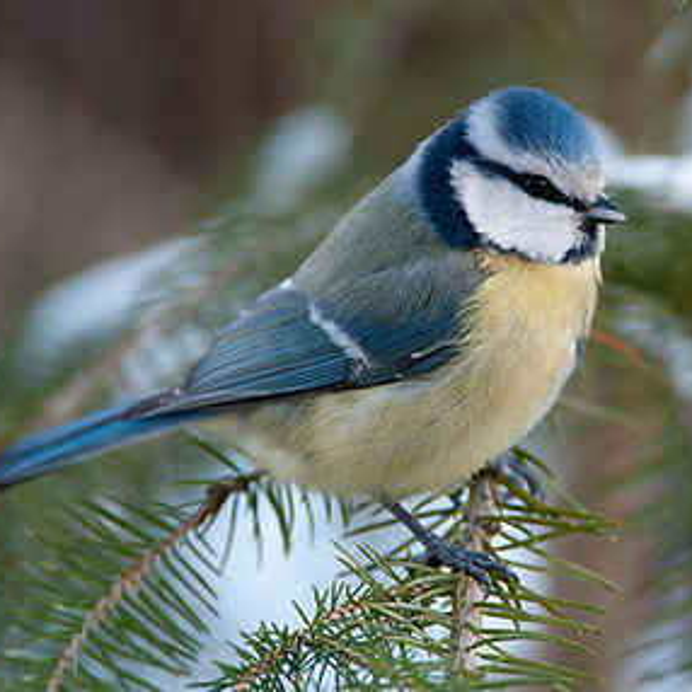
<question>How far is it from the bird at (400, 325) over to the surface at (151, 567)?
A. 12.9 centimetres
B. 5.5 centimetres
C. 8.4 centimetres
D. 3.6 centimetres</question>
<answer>B</answer>
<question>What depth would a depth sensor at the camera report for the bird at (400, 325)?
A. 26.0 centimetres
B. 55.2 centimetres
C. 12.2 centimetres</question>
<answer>A</answer>
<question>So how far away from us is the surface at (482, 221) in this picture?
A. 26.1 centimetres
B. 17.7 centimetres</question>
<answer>A</answer>
